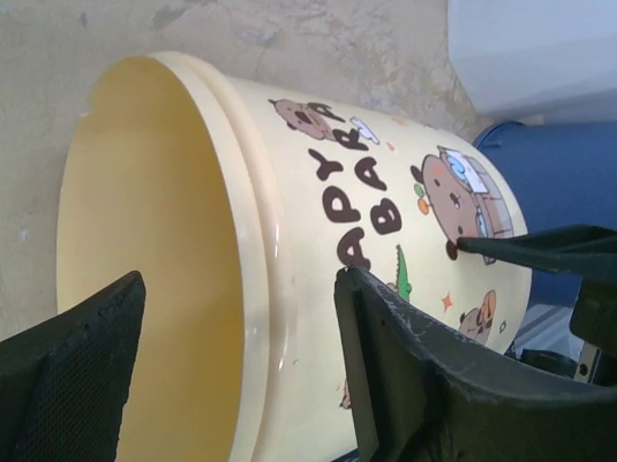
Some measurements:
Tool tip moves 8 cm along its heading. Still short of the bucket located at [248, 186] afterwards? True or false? False.
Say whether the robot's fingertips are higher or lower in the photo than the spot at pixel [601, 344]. Higher.
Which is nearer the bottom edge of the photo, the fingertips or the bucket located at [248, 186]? The fingertips.
